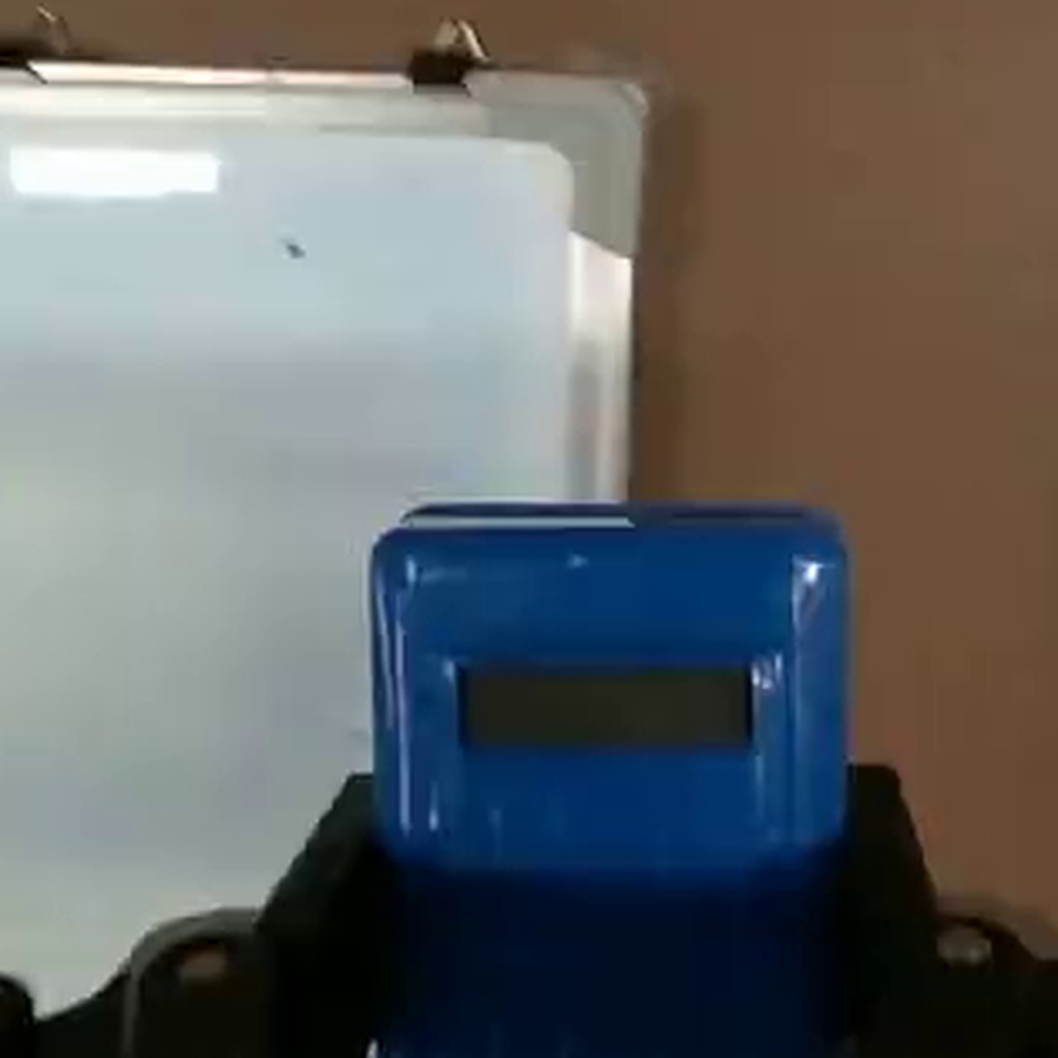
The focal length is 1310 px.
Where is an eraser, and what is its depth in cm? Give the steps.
Location: (606, 707)
Edges: (381, 831), (841, 831)
Size in pixels = 841 - 381 = 460 px
Physical size ≈ 4.7 cm
Depth = focal length * physical size / size in pixels = 1310 * 4.7 / 460 = 13.4 cm
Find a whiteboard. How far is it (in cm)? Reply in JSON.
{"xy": [95, 522], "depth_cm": 36.1}
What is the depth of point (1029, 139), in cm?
34.4
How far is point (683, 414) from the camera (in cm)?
35.6
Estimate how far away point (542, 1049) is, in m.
0.13
